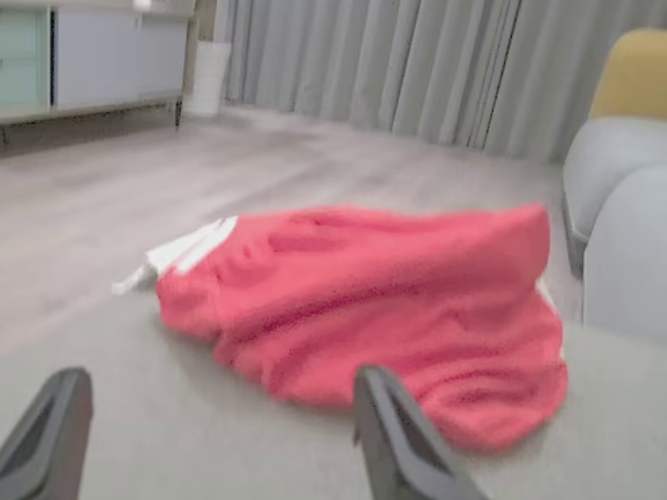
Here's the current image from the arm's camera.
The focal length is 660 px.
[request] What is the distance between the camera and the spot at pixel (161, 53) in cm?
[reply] 281 centimeters.
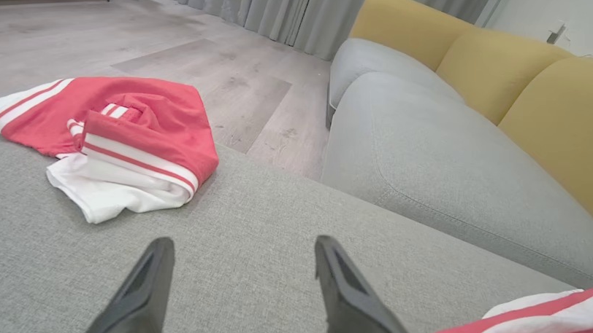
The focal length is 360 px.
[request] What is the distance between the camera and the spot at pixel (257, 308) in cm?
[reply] 21 centimeters.
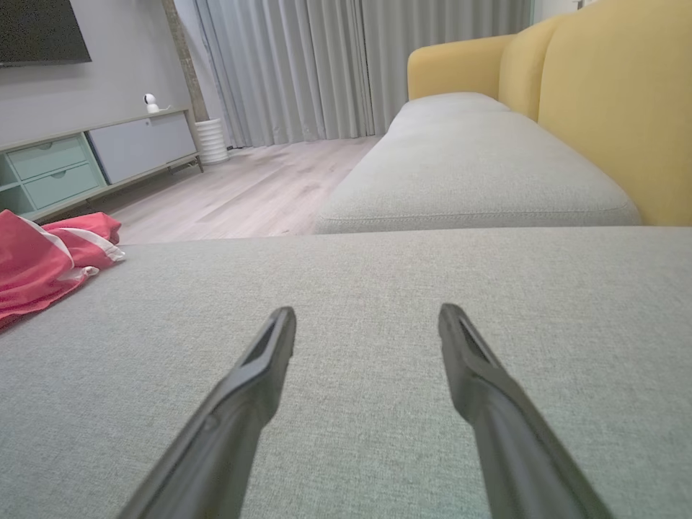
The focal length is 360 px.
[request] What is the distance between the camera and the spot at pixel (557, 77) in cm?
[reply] 113 centimeters.
